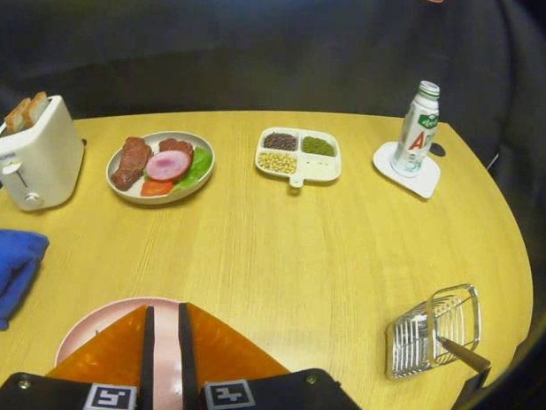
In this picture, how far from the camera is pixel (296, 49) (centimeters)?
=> Somewhere near 56.0 cm.
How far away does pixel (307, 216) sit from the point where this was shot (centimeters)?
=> I'd say 45.3 cm.
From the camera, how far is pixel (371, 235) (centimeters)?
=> Depth: 42.8 cm.
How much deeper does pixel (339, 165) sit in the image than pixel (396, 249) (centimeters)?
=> 12.3 cm farther.
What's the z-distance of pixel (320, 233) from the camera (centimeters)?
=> Estimated at 42.8 cm.
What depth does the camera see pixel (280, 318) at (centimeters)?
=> Approximately 32.0 cm.
